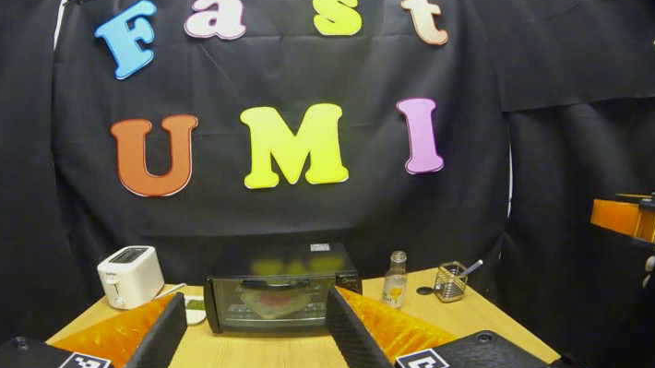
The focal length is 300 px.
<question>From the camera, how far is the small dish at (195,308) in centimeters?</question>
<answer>65.0 cm</answer>
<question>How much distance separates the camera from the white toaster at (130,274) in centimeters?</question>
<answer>57.7 cm</answer>
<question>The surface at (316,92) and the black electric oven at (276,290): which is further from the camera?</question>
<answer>the surface at (316,92)</answer>
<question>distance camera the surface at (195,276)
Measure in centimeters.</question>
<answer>83.3 cm</answer>
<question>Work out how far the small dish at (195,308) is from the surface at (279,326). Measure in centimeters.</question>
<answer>25.4 cm</answer>
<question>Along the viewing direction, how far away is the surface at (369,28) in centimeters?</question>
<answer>90.5 cm</answer>
